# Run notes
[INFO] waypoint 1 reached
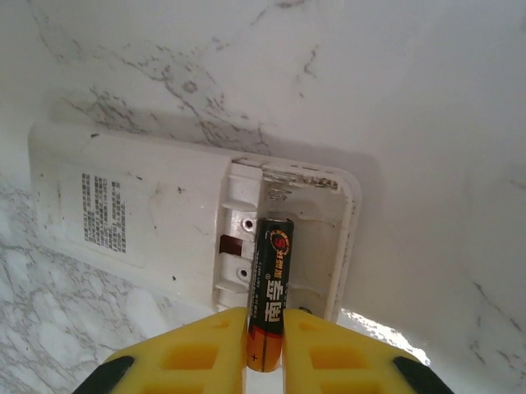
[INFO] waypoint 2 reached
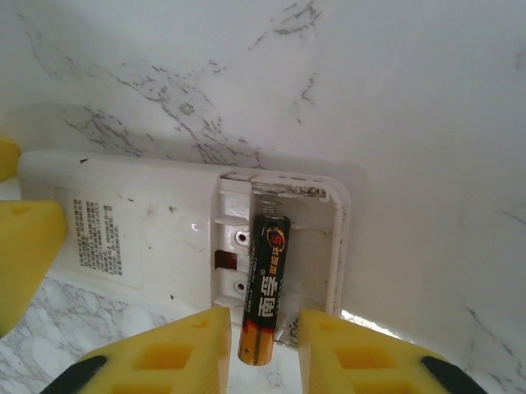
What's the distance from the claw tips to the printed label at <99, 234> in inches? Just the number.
2.5
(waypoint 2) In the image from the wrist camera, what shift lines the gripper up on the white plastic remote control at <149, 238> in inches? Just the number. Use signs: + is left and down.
[1.5, -0.7]
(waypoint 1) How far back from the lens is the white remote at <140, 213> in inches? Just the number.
4.1
